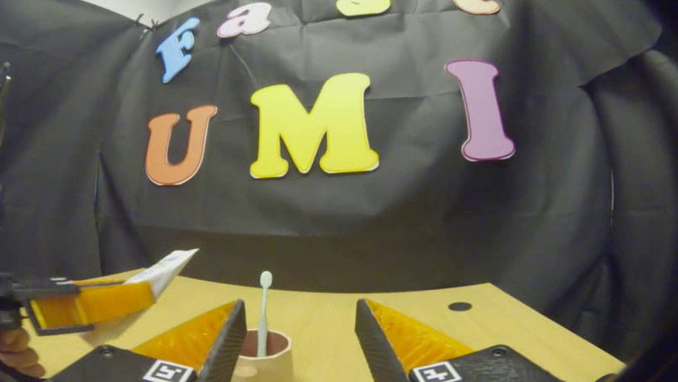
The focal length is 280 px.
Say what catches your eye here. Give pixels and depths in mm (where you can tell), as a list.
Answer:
- cup (266, 373): 203 mm
- toothbrush (263, 323)

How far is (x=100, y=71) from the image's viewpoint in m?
0.82

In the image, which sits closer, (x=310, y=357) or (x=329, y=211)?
(x=310, y=357)

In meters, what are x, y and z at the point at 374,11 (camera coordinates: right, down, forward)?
(0.153, -0.718, 0.759)

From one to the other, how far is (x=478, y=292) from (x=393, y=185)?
1.206 feet

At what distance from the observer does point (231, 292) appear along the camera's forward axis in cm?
63.4

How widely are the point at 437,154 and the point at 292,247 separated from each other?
44.5 centimetres

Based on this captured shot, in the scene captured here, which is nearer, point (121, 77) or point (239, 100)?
point (239, 100)

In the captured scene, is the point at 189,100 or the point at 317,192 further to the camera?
the point at 189,100

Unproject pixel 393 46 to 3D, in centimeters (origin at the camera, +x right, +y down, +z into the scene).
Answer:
(18.4, -50.0, 71.3)

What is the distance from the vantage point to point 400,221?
633mm

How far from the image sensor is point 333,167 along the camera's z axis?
688 mm

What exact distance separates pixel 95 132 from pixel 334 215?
115.1cm

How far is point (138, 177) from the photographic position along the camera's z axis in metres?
0.84

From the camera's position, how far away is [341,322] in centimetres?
48.5

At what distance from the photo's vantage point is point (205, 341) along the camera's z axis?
0.09 metres

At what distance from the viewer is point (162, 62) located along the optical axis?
37.67 inches

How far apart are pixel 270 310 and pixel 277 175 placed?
0.40 meters
